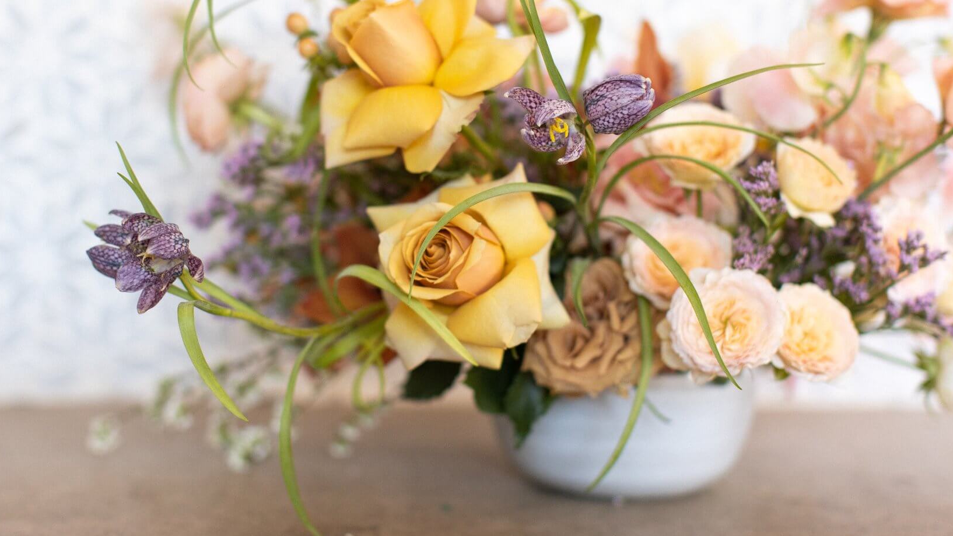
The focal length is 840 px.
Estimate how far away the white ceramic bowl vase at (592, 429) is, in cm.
61.1
